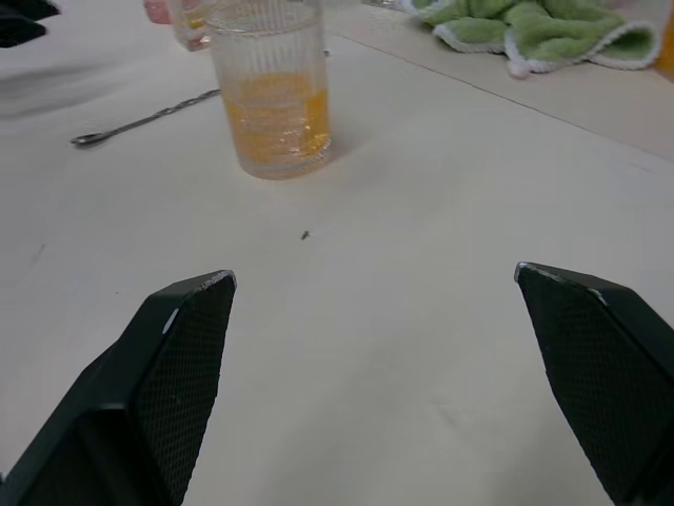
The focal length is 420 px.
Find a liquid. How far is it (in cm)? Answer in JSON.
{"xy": [277, 113], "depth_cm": 24.5}
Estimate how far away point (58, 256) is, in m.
0.224
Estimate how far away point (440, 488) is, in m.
0.136
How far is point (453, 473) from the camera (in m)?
0.139
